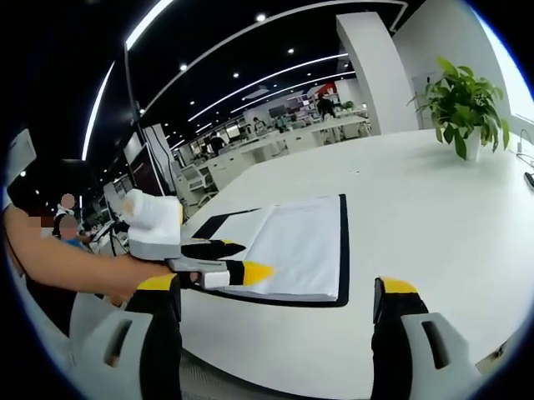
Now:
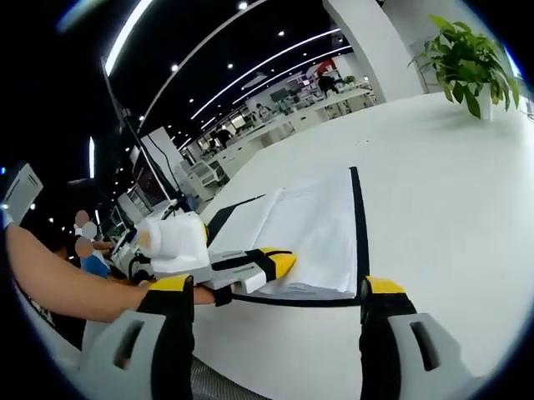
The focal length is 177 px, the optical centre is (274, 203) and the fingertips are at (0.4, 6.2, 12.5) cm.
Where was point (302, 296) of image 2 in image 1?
[290, 297]
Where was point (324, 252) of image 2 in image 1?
[312, 265]
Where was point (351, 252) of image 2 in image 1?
[335, 266]
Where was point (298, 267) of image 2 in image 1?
[288, 275]
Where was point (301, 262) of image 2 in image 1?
[291, 271]
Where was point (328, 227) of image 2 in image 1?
[316, 245]
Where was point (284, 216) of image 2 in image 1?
[277, 231]
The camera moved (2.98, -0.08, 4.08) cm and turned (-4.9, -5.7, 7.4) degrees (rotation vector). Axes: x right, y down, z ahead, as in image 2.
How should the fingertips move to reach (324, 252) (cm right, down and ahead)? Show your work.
Same point in image 1: (312, 265)
Lens distortion: small
Corrected for the turn = (312, 265) rotated by (4.9, 5.7, -7.4) degrees = (336, 243)
Shift in x = 336 − 324 = 12 px
Pixels from centre = 336 − 274 = 62 px
Depth = (focal length × move right − pixels from centre × move ahead) ÷ shift = (177 × 2.98 − 62 × 4.08) ÷ 12 = (527.46 − 252.96) ÷ 12 = 274.5 ÷ 12 = 22.9 cm
Right of the camera ≈ 6.9 cm
Down from the camera ≈ 6.7 cm
Offset = (right, down, depth) − fingertips = (6.9, 6.7, 22.9) − (0.4, 6.2, 12.5) = (6.5, 0.5, 10.4) cm
Between the fingers? no
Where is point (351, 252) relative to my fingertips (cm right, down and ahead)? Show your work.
Same point in image 1: (335, 266)
Lens distortion: too large to triangulate
Depth by eye ≈ 20.1 cm
Right of the camera ≈ 9.7 cm
Down from the camera ≈ 6.1 cm
Offset = (right, down, depth) − fingertips = (9.7, 6.1, 20.1) − (0.4, 6.2, 12.5) = (9.3, -0.1, 7.6) cm
Between the fingers? no
